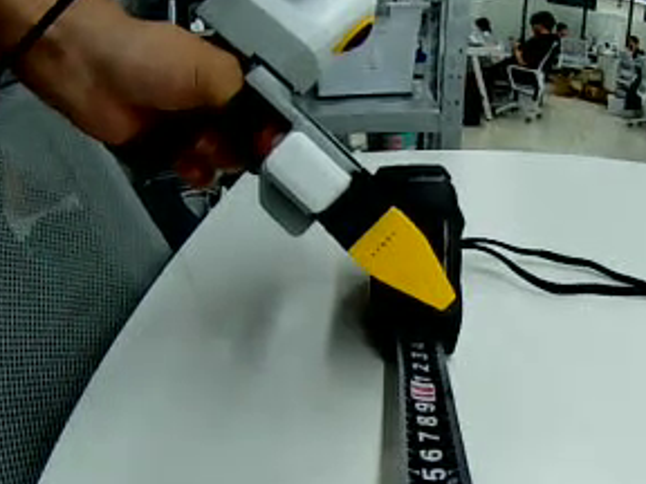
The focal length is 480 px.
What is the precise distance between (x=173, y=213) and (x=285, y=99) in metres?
0.821

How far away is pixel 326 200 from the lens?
201 millimetres

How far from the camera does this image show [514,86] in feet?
13.241

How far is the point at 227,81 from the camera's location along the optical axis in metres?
0.205

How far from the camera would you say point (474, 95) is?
13.086ft

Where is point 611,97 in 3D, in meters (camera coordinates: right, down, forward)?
(3.039, -1.803, 4.475)

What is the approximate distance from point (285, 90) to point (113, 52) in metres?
0.085

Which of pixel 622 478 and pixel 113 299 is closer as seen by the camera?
pixel 622 478

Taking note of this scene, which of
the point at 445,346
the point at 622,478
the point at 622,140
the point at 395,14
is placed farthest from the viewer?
the point at 622,140

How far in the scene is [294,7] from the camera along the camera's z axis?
8.02 inches

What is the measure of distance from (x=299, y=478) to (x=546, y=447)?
105mm

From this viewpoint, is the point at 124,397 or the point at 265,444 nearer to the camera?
the point at 265,444

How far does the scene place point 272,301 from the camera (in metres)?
0.302

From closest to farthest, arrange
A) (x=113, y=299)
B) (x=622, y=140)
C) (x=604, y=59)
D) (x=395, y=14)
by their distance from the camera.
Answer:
(x=113, y=299)
(x=395, y=14)
(x=622, y=140)
(x=604, y=59)

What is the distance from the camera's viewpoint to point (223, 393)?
9.05 inches

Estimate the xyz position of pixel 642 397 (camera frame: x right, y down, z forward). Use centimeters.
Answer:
(15.1, 7.1, 18.0)

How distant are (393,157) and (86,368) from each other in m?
0.411

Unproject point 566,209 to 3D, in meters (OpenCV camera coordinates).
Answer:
(0.215, -0.036, 0.389)

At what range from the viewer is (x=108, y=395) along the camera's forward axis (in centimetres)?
24.1

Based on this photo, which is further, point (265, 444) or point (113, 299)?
point (113, 299)

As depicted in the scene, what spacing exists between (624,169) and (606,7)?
6.165 metres

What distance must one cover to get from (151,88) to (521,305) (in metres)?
0.234

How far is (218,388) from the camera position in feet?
0.764
